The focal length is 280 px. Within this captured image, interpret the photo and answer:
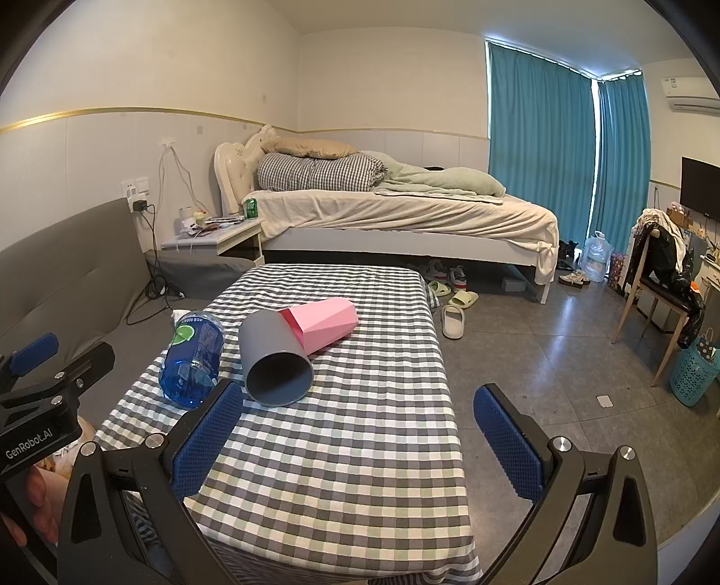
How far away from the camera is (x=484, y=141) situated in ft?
7.948

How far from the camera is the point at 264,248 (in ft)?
5.304

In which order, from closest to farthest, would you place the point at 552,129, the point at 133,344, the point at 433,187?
1. the point at 133,344
2. the point at 433,187
3. the point at 552,129

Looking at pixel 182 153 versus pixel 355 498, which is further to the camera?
pixel 182 153

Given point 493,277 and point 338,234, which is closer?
point 338,234

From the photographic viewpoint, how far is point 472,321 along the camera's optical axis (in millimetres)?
1382

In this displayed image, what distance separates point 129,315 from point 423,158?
111.93 inches

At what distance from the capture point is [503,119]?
2275mm

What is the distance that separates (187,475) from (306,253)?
1703mm

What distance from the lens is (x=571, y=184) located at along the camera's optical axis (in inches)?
94.10

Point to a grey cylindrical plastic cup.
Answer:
(275, 356)

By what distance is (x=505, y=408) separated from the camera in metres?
0.082

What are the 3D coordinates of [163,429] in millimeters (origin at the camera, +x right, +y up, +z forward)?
(-207, -135, 217)

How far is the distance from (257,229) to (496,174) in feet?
8.394

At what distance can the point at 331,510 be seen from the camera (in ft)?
0.552

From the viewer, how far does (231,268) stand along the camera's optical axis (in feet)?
2.878

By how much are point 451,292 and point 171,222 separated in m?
1.660

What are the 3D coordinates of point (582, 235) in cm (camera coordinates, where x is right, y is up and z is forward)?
(283.1, 84.8, 260.3)

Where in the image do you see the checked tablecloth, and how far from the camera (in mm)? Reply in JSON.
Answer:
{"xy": [360, 450], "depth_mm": 223}
